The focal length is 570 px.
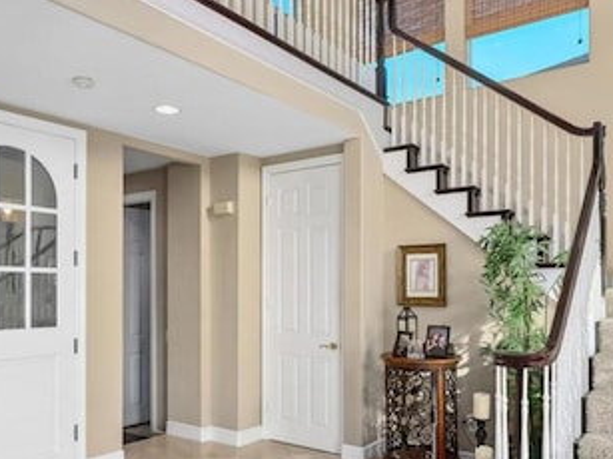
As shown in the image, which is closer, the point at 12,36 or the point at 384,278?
the point at 12,36

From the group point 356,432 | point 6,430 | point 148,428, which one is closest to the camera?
point 6,430

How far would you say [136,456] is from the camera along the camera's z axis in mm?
4602

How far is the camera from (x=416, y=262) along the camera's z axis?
4625mm

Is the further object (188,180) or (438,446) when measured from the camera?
(188,180)

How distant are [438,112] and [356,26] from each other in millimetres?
998

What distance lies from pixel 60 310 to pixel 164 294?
1.54m

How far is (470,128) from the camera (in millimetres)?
4639

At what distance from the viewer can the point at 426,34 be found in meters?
5.82

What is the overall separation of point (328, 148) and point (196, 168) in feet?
4.05

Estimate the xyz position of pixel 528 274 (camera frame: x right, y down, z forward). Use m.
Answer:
(1.40, 0.29, 3.68)

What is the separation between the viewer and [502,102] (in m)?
4.50

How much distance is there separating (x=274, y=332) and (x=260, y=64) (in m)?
2.49

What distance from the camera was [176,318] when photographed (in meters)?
5.23

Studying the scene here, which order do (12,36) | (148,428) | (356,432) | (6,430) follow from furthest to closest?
(148,428), (356,432), (6,430), (12,36)

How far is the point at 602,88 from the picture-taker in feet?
15.6

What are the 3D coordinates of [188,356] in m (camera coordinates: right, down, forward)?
(-1.07, 1.15, 5.13)

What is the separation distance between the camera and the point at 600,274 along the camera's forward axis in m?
3.72

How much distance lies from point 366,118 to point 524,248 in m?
1.69

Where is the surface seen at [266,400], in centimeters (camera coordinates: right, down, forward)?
(-37, 154, 511)

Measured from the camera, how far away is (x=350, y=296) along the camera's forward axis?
4.59m

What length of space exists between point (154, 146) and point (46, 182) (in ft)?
3.22

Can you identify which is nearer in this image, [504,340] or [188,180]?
[504,340]
